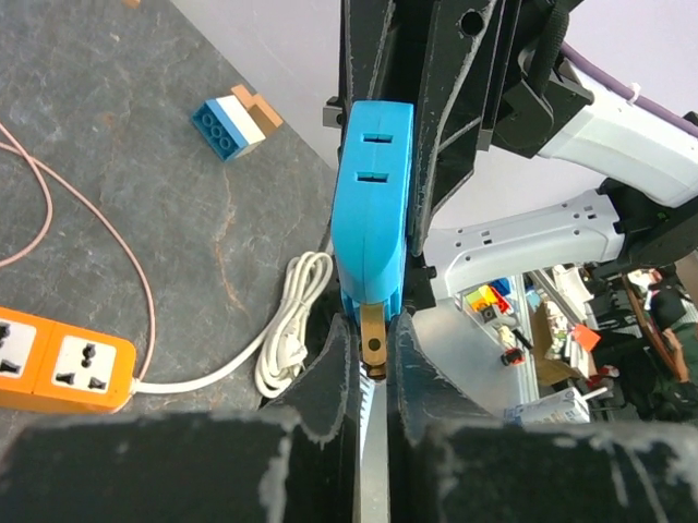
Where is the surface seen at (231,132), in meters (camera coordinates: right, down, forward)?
(-0.133, -0.148, 0.550)

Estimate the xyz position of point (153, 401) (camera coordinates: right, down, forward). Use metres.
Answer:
(-0.151, 0.108, 0.373)

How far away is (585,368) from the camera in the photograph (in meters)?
2.986

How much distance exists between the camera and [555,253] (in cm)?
45.3

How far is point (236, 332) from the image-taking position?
1.515 feet

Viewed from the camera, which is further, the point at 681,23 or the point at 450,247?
the point at 681,23

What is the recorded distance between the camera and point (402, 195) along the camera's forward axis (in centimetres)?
11.2

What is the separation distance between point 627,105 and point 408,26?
0.779ft

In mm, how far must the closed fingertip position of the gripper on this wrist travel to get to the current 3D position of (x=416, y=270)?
328

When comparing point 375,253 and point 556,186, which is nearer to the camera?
point 375,253

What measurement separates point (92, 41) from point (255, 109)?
0.625 ft

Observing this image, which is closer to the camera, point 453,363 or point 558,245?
point 558,245

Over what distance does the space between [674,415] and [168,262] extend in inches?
156.07

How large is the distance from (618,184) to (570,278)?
102.2cm

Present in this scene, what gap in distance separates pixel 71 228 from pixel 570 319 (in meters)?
1.395

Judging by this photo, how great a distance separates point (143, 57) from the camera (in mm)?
546

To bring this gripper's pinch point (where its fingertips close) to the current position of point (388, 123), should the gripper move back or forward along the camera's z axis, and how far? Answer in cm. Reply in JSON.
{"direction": "back", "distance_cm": 2.7}

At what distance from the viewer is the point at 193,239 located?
0.478 metres

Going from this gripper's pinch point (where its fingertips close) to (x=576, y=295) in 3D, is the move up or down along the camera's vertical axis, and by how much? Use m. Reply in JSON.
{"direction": "down", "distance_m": 0.085}

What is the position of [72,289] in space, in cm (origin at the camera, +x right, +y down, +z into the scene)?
(-20.8, 2.1, 36.8)

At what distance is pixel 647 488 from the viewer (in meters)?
0.030

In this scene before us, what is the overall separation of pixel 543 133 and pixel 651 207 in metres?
0.206

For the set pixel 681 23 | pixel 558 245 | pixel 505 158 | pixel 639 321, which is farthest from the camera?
pixel 639 321

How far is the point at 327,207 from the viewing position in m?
0.691

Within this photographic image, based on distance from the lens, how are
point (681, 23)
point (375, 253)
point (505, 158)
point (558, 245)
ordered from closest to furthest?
point (375, 253) < point (558, 245) < point (681, 23) < point (505, 158)

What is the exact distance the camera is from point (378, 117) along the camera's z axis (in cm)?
12.4

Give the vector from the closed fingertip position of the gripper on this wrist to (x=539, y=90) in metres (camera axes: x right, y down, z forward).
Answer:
(0.105, -0.121, 0.125)
